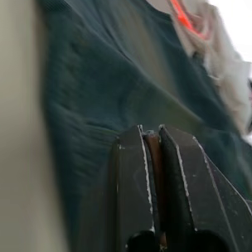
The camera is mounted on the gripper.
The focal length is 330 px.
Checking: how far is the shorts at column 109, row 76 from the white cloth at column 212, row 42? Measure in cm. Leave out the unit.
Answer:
45.6
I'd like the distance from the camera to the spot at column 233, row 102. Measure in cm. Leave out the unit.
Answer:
64.6
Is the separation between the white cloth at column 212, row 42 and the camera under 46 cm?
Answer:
no
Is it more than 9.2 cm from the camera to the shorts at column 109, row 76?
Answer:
yes
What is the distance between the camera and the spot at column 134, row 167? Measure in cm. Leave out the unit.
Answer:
7.0
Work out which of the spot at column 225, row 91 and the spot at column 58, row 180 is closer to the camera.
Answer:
spot at column 58, row 180
